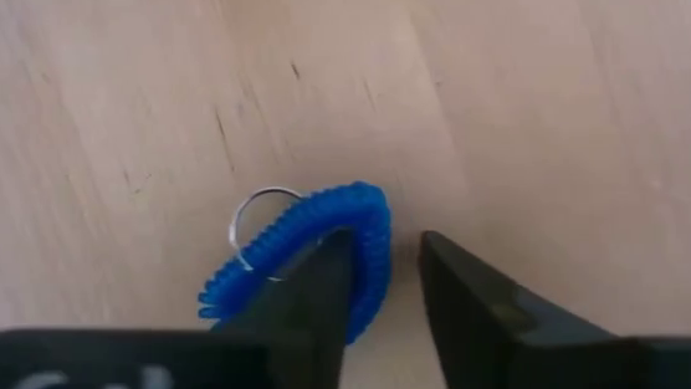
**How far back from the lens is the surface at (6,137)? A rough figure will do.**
10cm

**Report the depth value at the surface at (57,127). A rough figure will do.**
10cm

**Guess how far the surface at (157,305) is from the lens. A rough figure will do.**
11cm

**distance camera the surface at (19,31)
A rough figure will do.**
10cm

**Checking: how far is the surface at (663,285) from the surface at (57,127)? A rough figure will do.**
17cm

